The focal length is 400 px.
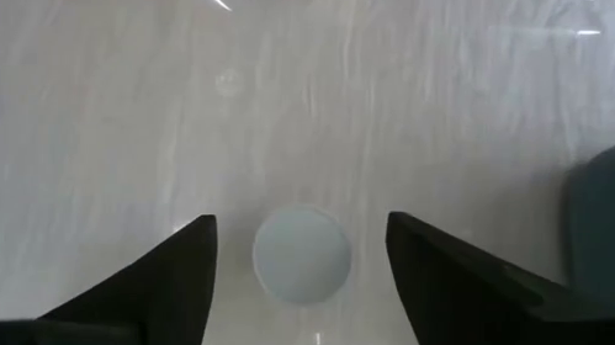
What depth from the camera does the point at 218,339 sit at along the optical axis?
0.492 feet

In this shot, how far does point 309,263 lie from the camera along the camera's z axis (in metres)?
0.161

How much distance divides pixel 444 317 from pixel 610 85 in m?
0.179

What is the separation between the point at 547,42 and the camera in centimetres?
19.9

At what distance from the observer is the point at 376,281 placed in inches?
6.48

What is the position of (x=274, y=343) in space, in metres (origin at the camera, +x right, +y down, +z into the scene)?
(-0.013, 0.065, 0.153)

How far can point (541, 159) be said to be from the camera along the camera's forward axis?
18.7 cm

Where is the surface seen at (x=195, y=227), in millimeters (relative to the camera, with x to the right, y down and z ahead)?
(-27, 13, 94)

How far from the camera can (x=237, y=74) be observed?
0.554 ft

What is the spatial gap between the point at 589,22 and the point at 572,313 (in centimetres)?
19.7

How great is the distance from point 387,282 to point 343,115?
72 mm

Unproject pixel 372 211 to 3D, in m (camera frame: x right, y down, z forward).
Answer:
(0.027, 0.016, 0.169)

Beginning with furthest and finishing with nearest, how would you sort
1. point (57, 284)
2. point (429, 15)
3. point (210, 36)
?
point (429, 15), point (210, 36), point (57, 284)

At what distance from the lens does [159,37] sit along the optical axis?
16.6cm

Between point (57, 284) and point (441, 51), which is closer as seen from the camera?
point (57, 284)

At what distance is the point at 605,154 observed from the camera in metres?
0.168

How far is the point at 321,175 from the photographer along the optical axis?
16.8cm

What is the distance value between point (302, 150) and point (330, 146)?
0.49 inches

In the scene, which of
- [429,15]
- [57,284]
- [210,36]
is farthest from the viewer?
[429,15]

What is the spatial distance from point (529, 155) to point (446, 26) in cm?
6.9

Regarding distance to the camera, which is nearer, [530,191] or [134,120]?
[134,120]

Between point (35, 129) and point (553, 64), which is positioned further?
point (553, 64)

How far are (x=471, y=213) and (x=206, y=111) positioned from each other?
12.0 cm
